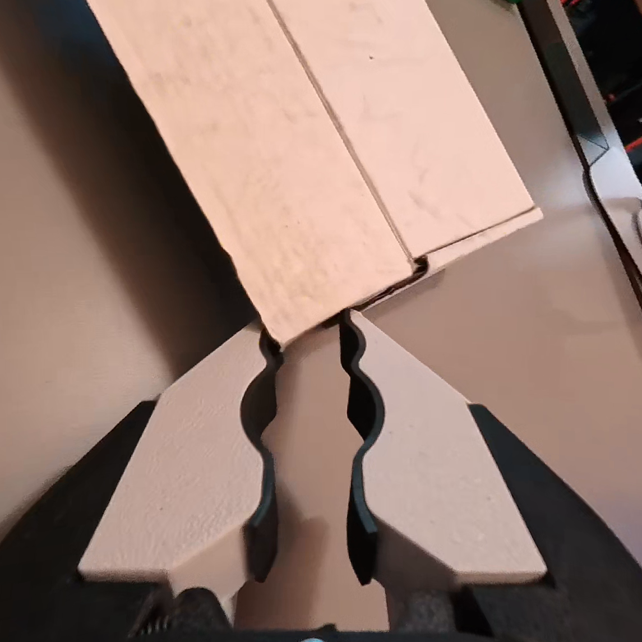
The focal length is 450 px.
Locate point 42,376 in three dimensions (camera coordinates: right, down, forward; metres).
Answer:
(-0.072, 0.015, 0.115)

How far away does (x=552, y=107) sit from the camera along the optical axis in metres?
0.460

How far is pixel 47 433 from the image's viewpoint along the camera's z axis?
110 millimetres

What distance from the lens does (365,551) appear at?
0.236 feet

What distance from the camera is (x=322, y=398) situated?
16.6 cm

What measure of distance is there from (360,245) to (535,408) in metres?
0.176

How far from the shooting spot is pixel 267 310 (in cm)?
11.8

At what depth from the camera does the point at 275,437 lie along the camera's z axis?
149 mm

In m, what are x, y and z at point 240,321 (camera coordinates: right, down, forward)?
(-0.029, 0.001, 0.158)

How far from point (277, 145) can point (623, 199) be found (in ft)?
1.620

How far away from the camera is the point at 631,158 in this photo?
2.129 meters

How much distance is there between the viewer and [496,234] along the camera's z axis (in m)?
0.171

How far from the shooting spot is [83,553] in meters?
0.062

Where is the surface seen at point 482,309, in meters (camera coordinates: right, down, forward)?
(0.090, -0.005, 0.256)
